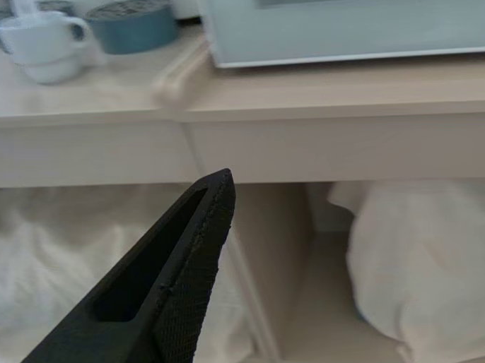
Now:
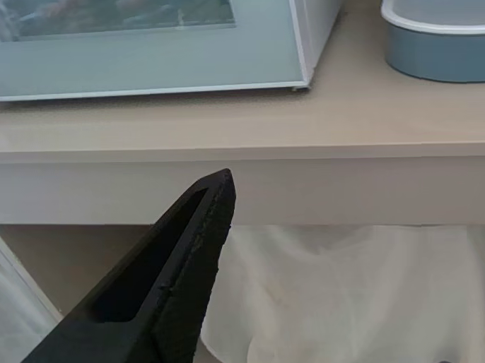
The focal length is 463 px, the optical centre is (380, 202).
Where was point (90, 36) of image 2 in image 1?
[341, 2]
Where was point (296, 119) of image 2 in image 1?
out of view
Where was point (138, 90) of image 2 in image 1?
[373, 54]
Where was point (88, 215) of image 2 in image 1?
[322, 172]
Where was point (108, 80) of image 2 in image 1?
[346, 45]
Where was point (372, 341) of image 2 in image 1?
out of view
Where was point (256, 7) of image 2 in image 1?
out of view
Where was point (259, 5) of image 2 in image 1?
out of view
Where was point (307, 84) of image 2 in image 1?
out of view
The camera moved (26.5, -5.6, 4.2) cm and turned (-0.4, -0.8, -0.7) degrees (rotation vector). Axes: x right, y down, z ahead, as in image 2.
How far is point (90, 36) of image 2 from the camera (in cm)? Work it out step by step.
In image 1: (341, 2)
Lens distortion: small
Without the rotation = (341, 2) rotated by (0.4, 0.8, 0.7) degrees = (350, -2)
Parallax in x = 350 - 90 = 260 px
Pixels from centre = 350 - 380 = -30 px
Depth = (focal length * move right - pixels from centre * move ahead) / parallax = (463 * 26.5 - (-30) * 4.2) / 260 = (12269.5 - (-126)) / 260 = 12395.5 / 260 = 47.7 cm
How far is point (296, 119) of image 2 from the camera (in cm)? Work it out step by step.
In image 1: out of view, so can't triangulate
Estimated depth: about 46.3 cm
